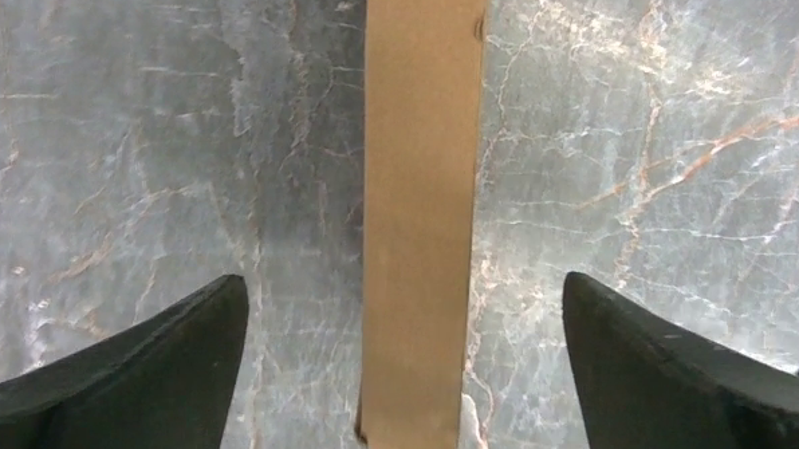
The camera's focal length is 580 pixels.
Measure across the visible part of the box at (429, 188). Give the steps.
Actual size ≈ 2.5 cm
Edge pixels: (364, 186), (473, 190)
Apparent size = √((473 − 364)² + (190 − 186)²) = 109 px
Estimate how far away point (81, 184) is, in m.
0.216
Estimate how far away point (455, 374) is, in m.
0.142
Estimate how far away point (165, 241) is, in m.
0.222
